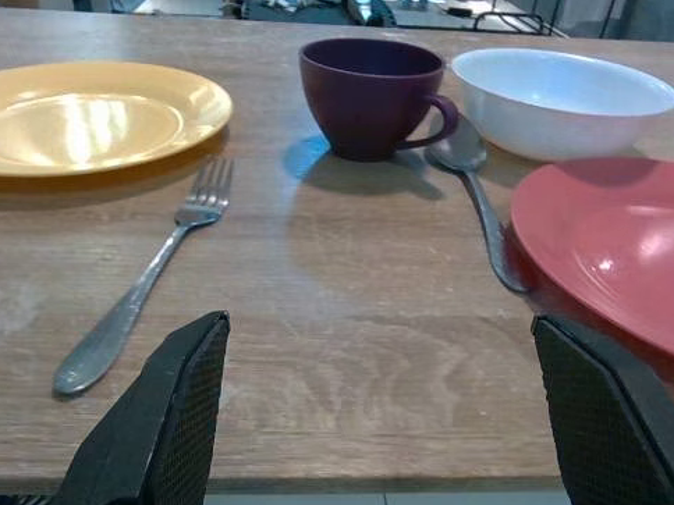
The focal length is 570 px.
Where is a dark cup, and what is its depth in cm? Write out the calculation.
Pixel: (369, 89)
Opposite edges: (313, 111), (441, 74)
Size in the image = √((441 - 313)² + (111 - 74)²) = 133 px
Real size ≈ 8.3 cm
Distance = focal length · real size / size in the image = 570 · 8.3 / 133 = 35.6 cm
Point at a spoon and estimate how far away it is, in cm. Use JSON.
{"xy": [460, 153], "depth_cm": 38.5}
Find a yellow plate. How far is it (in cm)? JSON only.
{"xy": [57, 100], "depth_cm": 42.0}
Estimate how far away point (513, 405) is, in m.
0.214
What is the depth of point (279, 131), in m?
0.418
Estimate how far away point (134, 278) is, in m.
0.266
